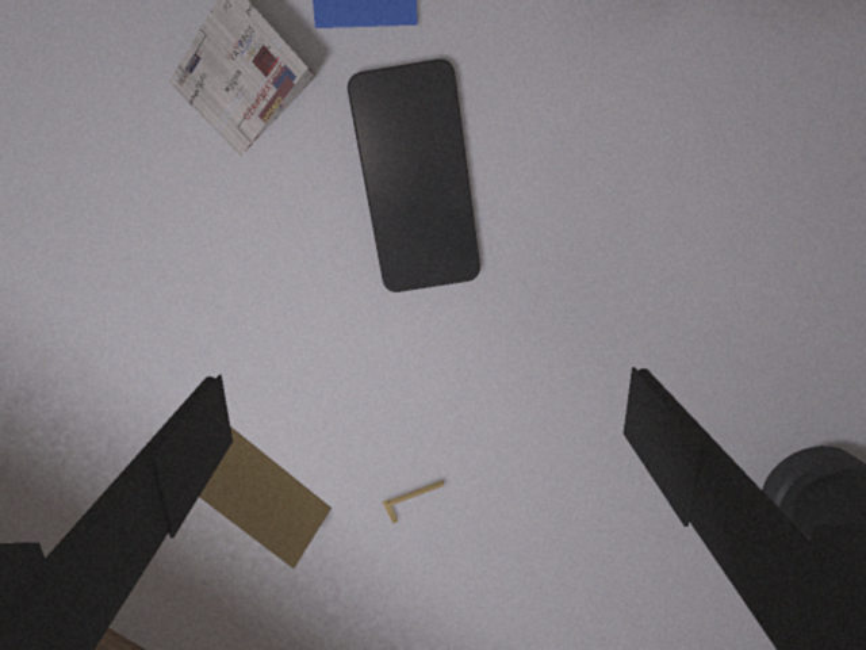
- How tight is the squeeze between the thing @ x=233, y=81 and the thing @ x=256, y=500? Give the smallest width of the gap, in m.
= 0.202
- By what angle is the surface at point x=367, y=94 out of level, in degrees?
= 0
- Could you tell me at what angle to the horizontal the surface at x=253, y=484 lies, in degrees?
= 55
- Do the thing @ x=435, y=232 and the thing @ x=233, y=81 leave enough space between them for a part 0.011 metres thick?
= yep
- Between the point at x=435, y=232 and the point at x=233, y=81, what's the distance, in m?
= 0.168
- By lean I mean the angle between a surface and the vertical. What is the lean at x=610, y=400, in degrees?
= 90
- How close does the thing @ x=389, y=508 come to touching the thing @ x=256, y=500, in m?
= 0.044
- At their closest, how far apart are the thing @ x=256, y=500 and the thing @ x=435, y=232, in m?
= 0.175
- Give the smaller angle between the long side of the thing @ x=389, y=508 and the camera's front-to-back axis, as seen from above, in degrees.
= 69
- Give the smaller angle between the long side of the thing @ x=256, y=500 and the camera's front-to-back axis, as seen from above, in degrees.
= 43
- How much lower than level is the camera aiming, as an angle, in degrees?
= 74
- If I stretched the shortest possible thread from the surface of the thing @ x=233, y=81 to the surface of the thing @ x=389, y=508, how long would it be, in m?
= 0.297
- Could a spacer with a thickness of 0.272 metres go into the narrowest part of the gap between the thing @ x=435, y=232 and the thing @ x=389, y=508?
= nope
